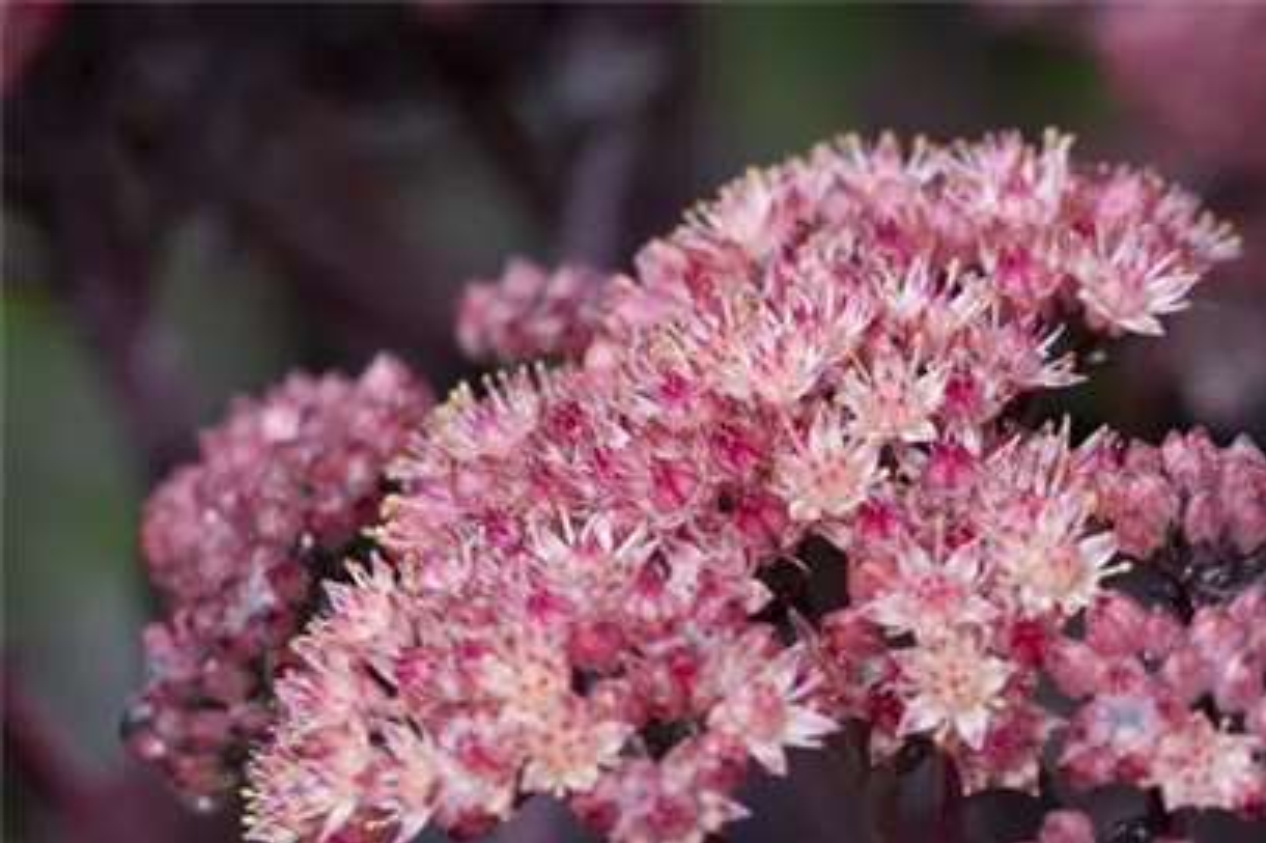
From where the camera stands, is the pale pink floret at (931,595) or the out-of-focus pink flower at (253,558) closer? The pale pink floret is in front.
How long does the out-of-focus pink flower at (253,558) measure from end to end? Around 4.0 centimeters long.
